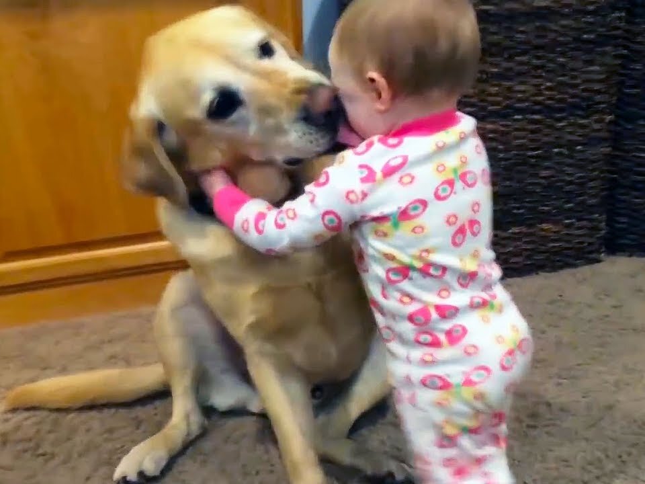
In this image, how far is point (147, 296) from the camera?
5.95 feet

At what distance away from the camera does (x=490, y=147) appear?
1.73 meters

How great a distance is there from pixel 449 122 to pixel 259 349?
0.41 m

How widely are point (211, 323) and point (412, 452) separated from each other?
409 mm

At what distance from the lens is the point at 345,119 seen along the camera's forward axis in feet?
3.54

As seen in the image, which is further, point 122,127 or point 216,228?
point 122,127

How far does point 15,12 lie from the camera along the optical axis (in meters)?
1.53

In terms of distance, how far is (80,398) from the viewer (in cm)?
139

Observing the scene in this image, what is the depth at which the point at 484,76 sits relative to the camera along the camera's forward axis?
5.46 ft

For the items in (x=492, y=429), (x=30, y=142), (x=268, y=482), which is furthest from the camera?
(x=30, y=142)

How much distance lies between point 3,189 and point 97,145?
0.19m

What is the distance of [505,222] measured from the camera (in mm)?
1800

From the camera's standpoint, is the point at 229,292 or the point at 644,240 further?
the point at 644,240

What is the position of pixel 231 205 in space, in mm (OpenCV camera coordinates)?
(-109, -44, 1063)

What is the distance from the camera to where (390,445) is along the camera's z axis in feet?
4.28

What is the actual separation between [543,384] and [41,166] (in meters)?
0.97

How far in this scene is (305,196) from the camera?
982mm

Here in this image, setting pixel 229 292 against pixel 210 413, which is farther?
pixel 210 413

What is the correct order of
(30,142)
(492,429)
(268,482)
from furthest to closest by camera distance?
(30,142)
(268,482)
(492,429)

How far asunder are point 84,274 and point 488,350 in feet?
3.33

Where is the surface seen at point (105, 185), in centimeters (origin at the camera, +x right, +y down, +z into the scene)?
(-41, -11, 169)

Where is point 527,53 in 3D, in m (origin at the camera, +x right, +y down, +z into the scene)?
(0.38, -0.35, 1.66)

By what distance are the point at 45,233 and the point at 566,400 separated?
995mm
